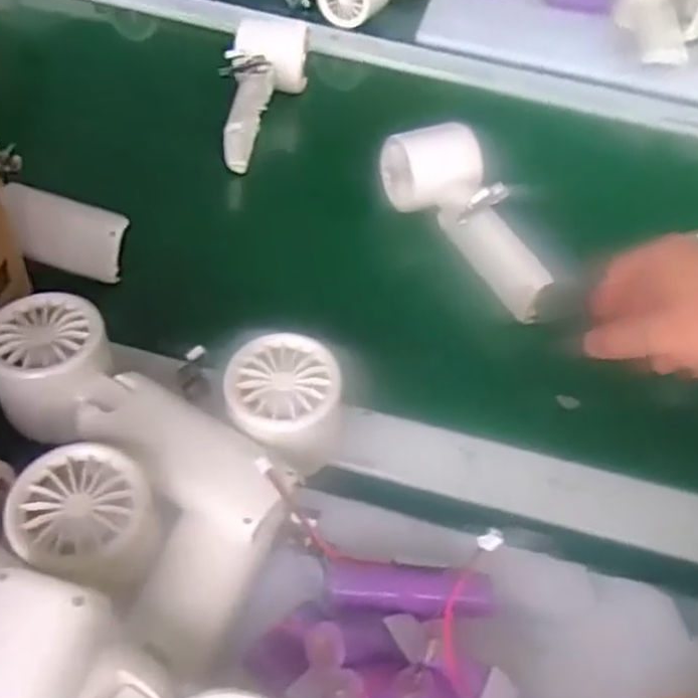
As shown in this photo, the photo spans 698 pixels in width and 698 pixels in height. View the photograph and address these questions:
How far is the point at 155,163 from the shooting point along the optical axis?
0.825 m

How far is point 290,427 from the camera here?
0.336 m

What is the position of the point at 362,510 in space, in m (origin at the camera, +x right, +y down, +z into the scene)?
(0.007, 0.079, 0.361)

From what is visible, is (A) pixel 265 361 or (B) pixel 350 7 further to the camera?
(B) pixel 350 7

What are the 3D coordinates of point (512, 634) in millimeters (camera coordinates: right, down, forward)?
(71, 124, 321)

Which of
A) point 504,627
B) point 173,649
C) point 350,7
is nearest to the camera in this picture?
point 173,649

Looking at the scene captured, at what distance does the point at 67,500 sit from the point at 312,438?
0.353ft

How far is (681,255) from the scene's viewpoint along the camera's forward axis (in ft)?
1.151

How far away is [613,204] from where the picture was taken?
844mm

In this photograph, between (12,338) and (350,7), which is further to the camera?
(350,7)

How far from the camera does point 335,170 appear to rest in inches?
36.59

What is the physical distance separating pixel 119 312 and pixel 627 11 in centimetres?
61.5

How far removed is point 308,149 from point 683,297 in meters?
0.655

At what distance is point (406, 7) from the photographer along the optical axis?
0.780 meters

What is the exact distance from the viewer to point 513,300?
1.550ft

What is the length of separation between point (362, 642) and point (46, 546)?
0.126 meters

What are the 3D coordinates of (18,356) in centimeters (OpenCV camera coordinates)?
(-15.0, 0.3, 33.8)

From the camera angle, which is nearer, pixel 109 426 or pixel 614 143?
pixel 109 426

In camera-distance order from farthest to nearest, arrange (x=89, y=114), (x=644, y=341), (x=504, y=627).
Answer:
(x=89, y=114), (x=644, y=341), (x=504, y=627)

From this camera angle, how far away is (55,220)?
1.411 feet

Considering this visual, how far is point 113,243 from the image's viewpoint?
0.438 meters

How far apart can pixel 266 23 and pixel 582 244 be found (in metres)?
0.464

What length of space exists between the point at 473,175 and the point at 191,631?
1.175ft
